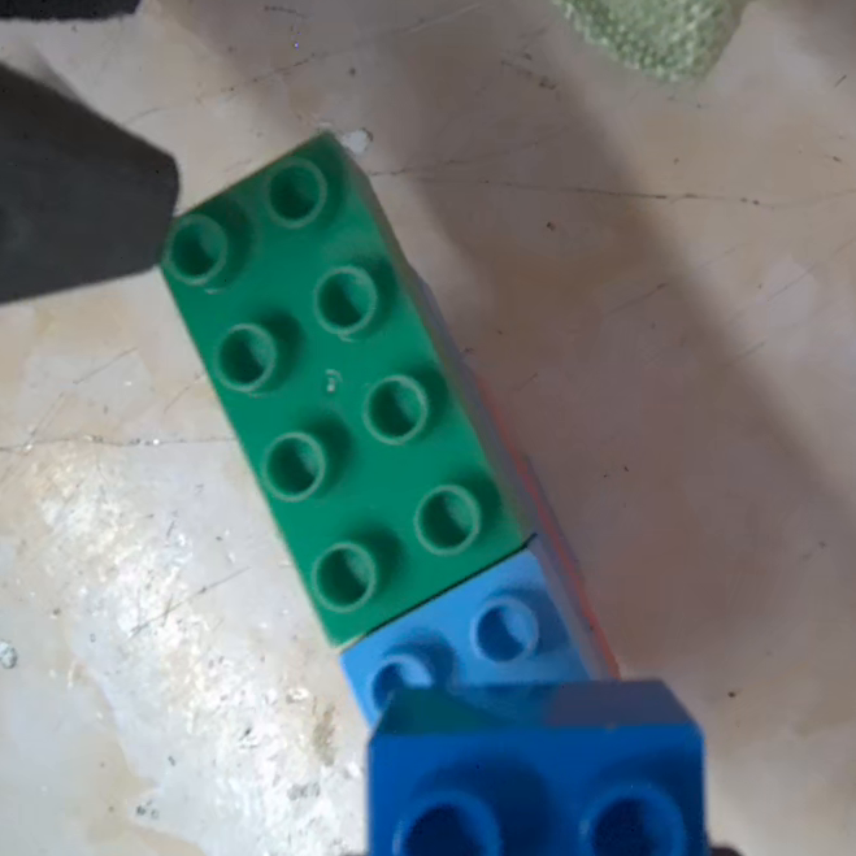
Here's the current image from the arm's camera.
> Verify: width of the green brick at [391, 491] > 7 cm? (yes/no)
no
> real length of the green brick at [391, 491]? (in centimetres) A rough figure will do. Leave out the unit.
7
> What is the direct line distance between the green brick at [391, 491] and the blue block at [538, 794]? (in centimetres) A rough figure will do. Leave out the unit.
6
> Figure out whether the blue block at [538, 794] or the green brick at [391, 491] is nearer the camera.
blue block
